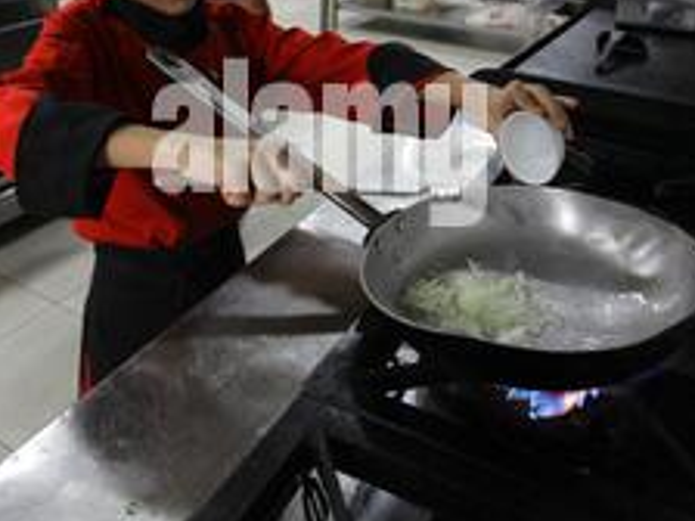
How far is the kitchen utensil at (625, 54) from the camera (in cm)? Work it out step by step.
Edge pixels: (595, 52), (649, 52)
Physical size ≈ 8.0 cm
Size in the image = 649 - 595 = 54 px
Focal length ≈ 700 px
Distance = focal length * physical size / size in the image = 700 * 8.0 / 54 = 103.7 cm
